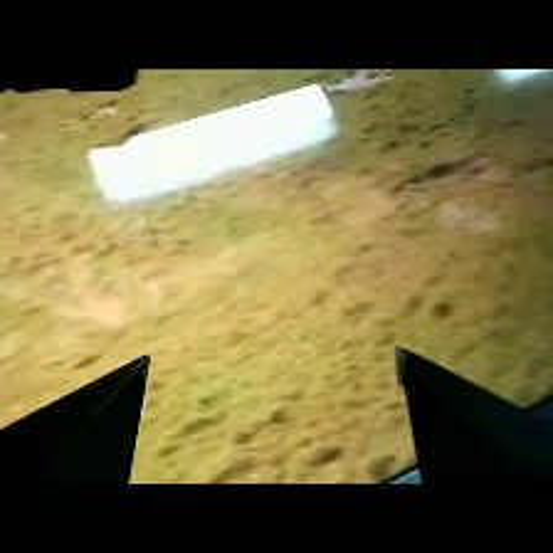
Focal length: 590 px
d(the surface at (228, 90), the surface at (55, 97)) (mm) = 128
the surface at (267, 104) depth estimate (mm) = 451
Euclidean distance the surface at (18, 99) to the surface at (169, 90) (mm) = 109
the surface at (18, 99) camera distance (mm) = 428
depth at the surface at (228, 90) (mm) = 457
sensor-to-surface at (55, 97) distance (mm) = 431
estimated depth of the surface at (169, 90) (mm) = 449
